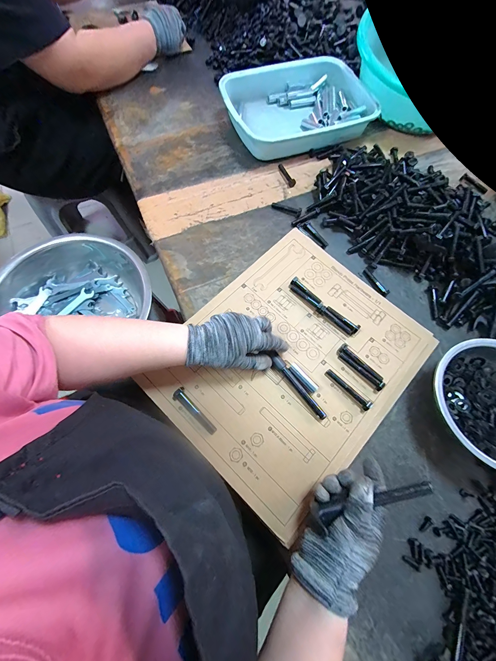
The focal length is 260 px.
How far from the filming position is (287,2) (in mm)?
713

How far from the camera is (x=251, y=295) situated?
0.433 meters

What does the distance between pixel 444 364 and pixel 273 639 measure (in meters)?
0.368

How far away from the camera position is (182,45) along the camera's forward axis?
2.361 ft

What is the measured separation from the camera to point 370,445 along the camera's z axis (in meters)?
0.376

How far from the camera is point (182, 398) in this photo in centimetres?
36.1

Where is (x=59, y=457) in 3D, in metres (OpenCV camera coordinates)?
(-0.120, 0.081, 0.166)

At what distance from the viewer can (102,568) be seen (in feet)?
0.502

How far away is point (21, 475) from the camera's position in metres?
0.143

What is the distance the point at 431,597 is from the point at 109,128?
99.9 centimetres

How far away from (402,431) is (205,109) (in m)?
0.810

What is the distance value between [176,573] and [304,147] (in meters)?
0.714

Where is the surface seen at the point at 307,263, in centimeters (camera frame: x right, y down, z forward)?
(10.6, -11.8, 46.3)

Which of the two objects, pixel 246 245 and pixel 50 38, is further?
pixel 50 38

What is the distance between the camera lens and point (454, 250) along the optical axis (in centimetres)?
45.2

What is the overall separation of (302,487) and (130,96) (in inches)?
35.96

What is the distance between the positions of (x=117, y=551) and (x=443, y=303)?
21.34 inches

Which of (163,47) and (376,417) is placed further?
(163,47)

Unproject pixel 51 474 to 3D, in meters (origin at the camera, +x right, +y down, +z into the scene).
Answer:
(-0.117, 0.086, 0.156)

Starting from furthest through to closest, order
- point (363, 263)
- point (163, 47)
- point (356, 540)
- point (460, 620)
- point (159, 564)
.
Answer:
point (163, 47)
point (363, 263)
point (460, 620)
point (356, 540)
point (159, 564)

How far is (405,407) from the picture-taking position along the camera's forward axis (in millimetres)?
399

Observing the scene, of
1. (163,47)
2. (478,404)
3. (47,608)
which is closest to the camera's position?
(47,608)
